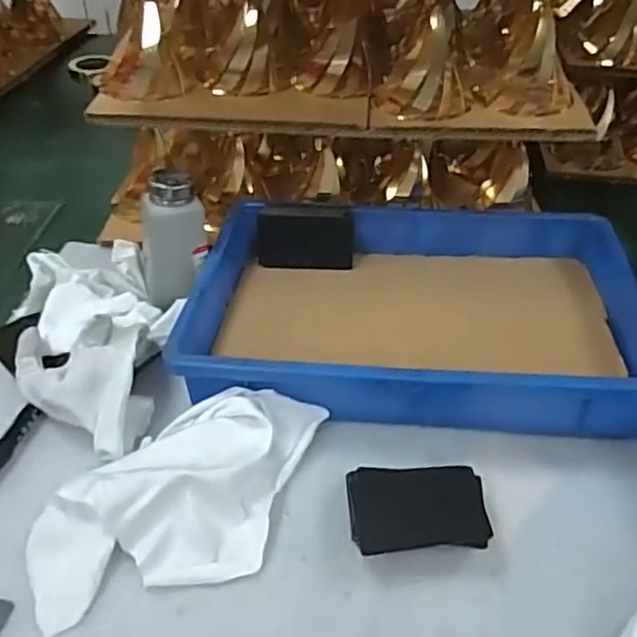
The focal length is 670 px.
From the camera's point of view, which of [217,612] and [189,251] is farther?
[189,251]

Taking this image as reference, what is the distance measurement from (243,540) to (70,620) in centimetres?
10.8

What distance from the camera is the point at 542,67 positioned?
599 mm

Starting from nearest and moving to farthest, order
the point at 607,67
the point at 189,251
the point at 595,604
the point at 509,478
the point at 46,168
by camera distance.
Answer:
1. the point at 595,604
2. the point at 509,478
3. the point at 189,251
4. the point at 607,67
5. the point at 46,168

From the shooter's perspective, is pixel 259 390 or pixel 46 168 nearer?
pixel 259 390

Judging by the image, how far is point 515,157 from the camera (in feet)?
2.171

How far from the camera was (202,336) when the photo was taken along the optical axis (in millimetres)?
555

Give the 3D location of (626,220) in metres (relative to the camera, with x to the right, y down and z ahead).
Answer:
(0.406, -0.129, 0.851)

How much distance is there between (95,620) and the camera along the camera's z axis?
42.4 cm

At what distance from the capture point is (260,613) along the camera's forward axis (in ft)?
1.396

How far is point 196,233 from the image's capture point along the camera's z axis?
59.9 centimetres

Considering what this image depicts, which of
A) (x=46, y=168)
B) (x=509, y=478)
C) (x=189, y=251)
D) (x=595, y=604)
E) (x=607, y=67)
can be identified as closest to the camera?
(x=595, y=604)

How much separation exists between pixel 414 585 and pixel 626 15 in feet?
2.075

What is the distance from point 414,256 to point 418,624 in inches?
13.85

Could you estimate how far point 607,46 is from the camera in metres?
0.726

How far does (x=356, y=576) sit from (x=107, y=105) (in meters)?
0.460

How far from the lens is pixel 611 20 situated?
70.9cm

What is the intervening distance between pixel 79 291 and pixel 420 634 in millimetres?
386

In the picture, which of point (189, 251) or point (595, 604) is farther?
point (189, 251)

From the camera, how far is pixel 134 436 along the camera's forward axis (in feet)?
1.696

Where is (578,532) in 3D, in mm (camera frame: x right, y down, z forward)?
(177, 144, 463)

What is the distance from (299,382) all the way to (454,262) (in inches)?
9.33

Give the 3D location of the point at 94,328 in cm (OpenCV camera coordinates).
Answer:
(-18.3, 0.6, 56.1)
